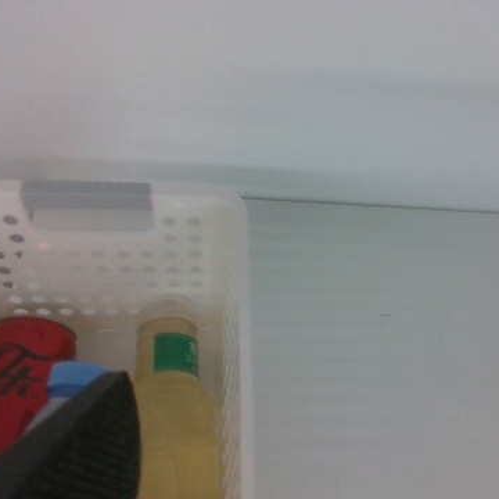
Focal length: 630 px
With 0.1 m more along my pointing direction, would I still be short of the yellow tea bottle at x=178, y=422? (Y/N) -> Y.
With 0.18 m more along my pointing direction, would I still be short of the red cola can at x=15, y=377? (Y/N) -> Y.
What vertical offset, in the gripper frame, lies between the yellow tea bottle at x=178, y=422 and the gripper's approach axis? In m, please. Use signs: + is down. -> +0.150
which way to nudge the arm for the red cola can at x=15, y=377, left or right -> left
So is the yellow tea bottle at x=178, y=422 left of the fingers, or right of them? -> left
